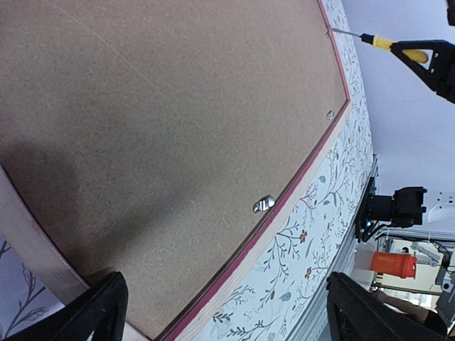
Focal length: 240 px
Operator: If the end effector should aim straight at the screwdriver, what in-plane move is needed in inches?
Robot: Right by 9.8 in, up by 4.8 in
Operator: Along the direction of approach, how far does the screwdriver lie ahead of the tips in inches?
Robot: Roughly 7.9 in
